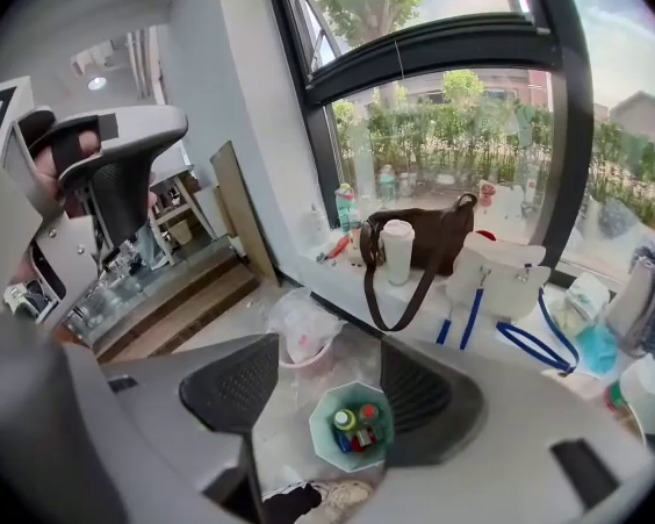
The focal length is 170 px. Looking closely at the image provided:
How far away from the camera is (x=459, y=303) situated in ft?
1.282

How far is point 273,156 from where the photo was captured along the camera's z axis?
60.8 cm

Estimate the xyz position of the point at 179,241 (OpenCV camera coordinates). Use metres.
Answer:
(-1.815, -0.233, 1.758)

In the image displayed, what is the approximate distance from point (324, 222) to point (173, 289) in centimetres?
135.7

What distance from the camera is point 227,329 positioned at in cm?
101.8

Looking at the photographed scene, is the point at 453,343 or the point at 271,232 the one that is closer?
the point at 453,343

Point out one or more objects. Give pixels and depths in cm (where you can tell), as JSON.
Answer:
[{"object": "brown bag", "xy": [418, 251], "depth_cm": 50.0}, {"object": "bin", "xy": [354, 428]}]

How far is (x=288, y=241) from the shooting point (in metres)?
0.831

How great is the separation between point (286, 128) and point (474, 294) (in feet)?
2.785

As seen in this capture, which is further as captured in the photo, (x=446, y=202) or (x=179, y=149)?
(x=179, y=149)

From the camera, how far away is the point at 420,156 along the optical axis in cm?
63.5

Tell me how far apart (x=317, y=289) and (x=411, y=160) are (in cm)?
79.5

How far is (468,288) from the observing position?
35.2 centimetres

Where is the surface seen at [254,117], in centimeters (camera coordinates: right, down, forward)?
(-27.0, -52.8, 49.9)

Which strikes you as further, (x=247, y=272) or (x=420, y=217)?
(x=247, y=272)

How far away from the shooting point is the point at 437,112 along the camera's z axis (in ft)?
1.498

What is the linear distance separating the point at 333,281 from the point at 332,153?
608mm

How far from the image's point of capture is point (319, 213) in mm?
773
